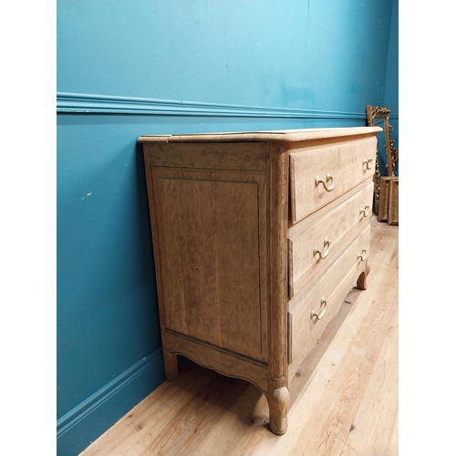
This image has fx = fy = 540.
**Question:** Which has the larger distance to the camera, the surface at (210, 61) or the surface at (150, 10)?
**Answer:** The surface at (210, 61).

**Question:** Which has the larger distance to the camera, the bleached oak chest of drawers at (258, 247) or the drawer at (328, 293)?
**Answer:** The drawer.

**Question:** Which has the larger distance to the camera, the surface at (263, 364) or the ornate gold object at (388, 147)?
**Answer:** The ornate gold object at (388, 147).

**Question:** I'd like the distance from the camera to the surface at (202, 292).
**Answer:** 179 cm.

**Question:** Next, the distance between the bleached oak chest of drawers at (258, 247) and the ornate gold object at (388, 147).
**Answer:** 318 cm.

